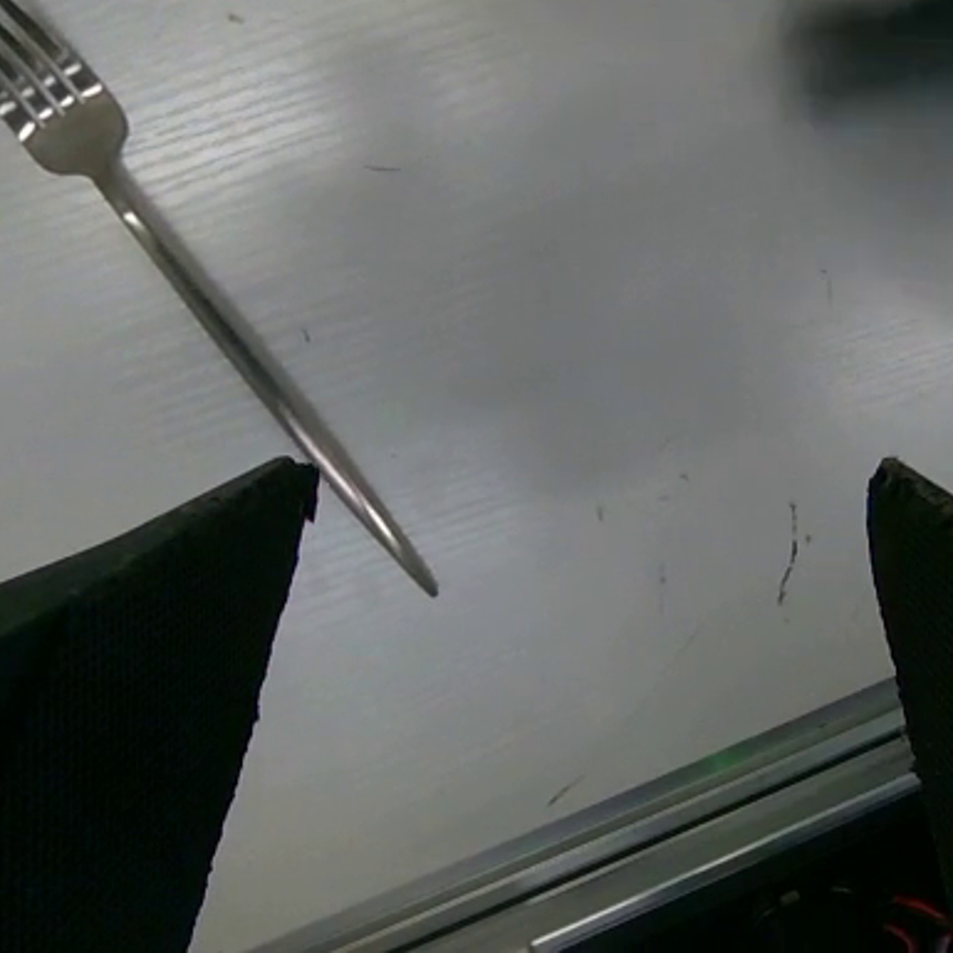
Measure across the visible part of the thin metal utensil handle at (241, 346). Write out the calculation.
Real span ≈ 16.3 cm
Edge pixels: (108, 176), (435, 593)
Span in pixels = √((435 − 108)² + (593 − 176)²) = 530 px
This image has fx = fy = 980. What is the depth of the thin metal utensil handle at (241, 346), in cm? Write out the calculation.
Depth = focal length × real span ÷ span in pixels = 980 × 16.3 ÷ 530 = 30.1 cm
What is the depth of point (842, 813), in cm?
39.2
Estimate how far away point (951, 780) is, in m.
0.11
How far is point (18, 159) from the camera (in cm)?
26.5
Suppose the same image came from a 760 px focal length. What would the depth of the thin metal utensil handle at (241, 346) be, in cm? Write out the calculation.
Depth = focal length × real span ÷ span in pixels = 760 × 16.3 ÷ 530 = 23.4 cm
